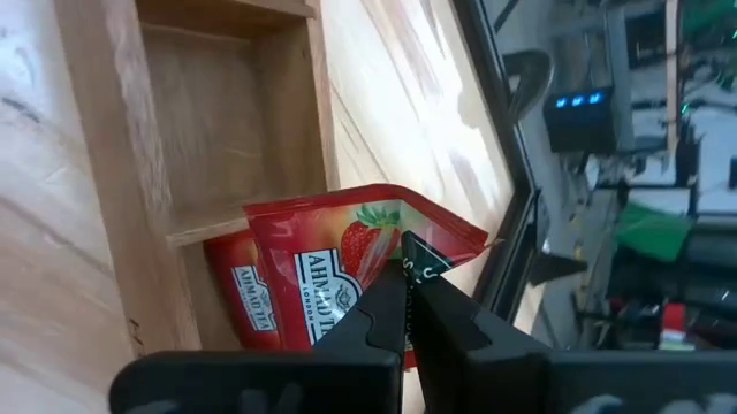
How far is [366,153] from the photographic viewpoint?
9.82 inches

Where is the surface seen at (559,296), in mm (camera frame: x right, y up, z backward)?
(1814, -840, -3572)

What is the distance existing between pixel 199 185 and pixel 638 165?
4160 millimetres

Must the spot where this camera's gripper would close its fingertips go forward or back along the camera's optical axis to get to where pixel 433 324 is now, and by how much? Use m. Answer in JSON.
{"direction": "back", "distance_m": 0.035}

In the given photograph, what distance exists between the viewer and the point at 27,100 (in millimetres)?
122

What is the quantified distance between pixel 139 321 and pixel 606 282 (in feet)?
16.143

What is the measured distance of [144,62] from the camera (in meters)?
0.104

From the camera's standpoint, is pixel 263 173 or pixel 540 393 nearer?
pixel 540 393

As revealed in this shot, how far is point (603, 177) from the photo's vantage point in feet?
12.090

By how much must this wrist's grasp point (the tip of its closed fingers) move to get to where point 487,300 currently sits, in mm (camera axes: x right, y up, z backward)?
(106, -72, -259)

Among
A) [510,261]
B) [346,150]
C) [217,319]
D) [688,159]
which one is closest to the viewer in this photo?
[217,319]

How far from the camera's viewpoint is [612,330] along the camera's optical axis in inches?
159.99

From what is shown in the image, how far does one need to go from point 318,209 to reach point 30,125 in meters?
0.106

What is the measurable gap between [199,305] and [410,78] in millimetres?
212

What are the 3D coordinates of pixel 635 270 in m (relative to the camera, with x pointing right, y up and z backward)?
(2.779, -0.653, -3.889)

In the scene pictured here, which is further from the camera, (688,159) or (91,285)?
(688,159)

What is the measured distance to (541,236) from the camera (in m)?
0.468

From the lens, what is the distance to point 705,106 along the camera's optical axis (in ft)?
9.245

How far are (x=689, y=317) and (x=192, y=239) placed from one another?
4.531 m

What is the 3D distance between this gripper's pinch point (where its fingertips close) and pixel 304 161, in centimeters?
7.7

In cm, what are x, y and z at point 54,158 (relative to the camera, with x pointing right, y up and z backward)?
(-10.9, 1.7, -12.8)

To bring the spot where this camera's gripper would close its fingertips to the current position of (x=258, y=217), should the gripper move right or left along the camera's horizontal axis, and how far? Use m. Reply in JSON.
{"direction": "left", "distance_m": 0.039}

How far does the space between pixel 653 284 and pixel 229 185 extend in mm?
4706

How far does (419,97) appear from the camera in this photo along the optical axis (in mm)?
293

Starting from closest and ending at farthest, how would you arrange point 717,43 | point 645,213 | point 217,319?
point 217,319 → point 717,43 → point 645,213

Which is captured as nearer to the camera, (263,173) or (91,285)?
(91,285)

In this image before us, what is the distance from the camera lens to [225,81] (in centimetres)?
16.5
